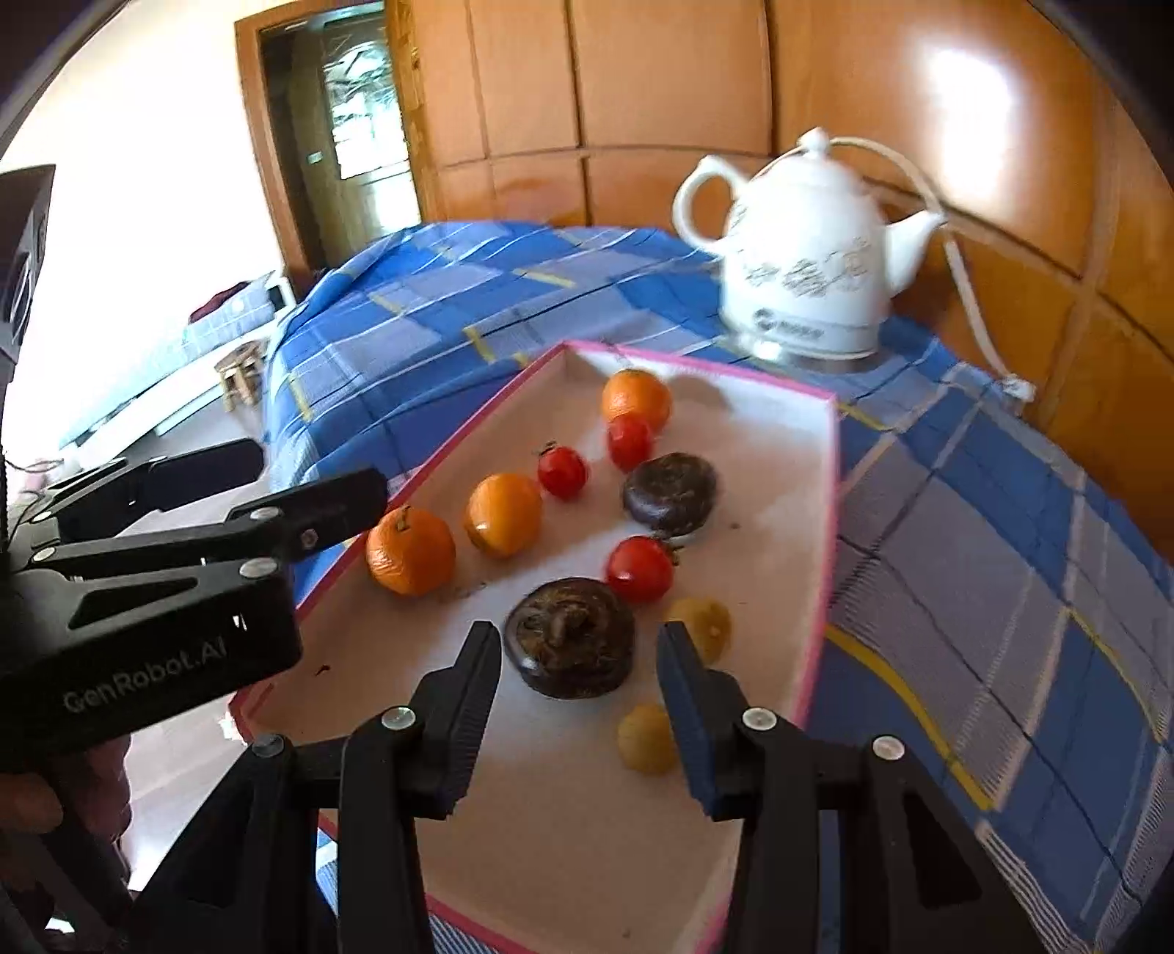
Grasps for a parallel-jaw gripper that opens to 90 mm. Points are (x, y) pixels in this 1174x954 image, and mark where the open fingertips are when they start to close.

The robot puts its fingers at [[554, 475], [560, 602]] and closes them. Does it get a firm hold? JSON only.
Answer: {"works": false, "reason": "slips"}

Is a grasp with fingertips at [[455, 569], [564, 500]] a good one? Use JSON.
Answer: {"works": true}

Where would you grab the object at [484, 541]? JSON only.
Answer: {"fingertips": [[451, 551], [569, 515]]}

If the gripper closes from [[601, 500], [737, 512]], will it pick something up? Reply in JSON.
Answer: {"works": true}

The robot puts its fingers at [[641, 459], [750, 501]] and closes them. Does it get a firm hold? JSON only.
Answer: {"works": false, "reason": "slips"}

